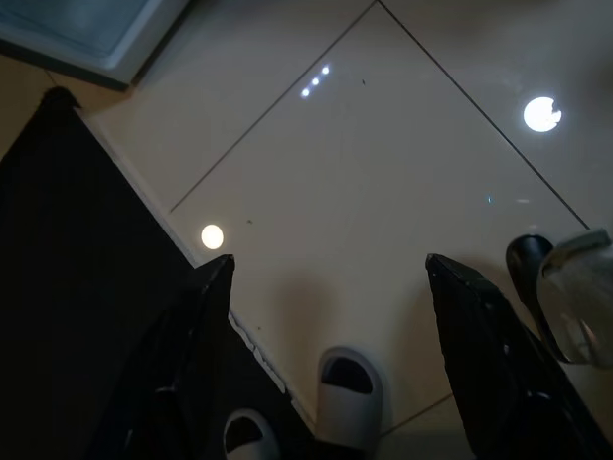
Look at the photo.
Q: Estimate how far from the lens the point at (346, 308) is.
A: roughly 0.640m
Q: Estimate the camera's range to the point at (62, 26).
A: roughly 0.590m
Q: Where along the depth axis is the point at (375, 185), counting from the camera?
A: roughly 0.625m
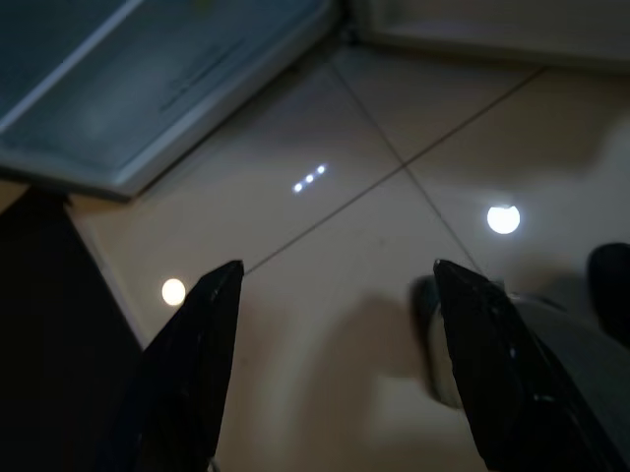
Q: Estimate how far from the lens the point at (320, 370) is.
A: roughly 0.612m
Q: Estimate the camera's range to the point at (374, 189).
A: roughly 0.617m
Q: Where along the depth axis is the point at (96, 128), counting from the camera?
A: roughly 0.528m
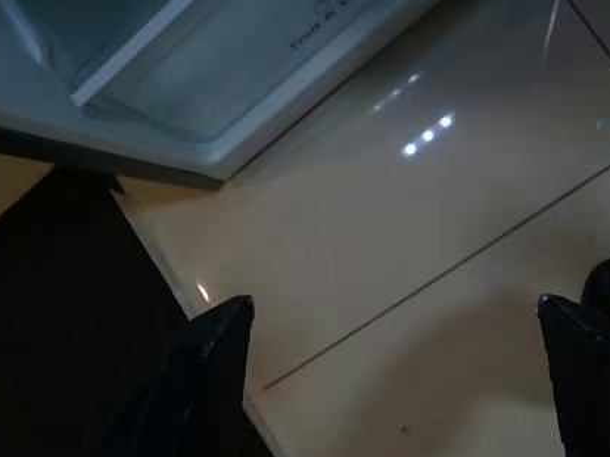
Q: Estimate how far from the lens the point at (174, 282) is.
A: roughly 0.700m
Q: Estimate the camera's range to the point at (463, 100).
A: roughly 0.608m
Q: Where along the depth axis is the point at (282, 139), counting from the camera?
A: roughly 0.665m
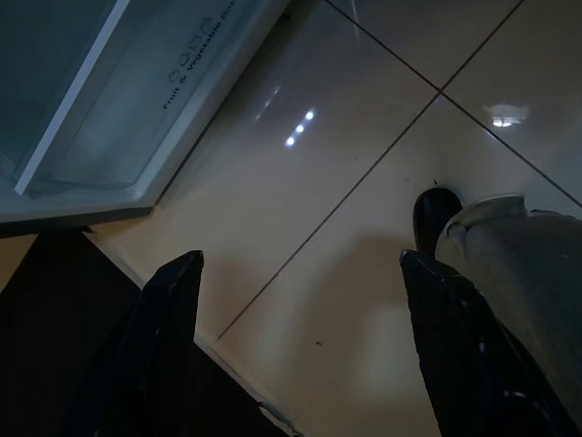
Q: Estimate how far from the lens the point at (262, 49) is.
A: roughly 0.598m
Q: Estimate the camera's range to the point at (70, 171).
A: roughly 0.448m
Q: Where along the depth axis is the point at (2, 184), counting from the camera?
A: roughly 0.401m
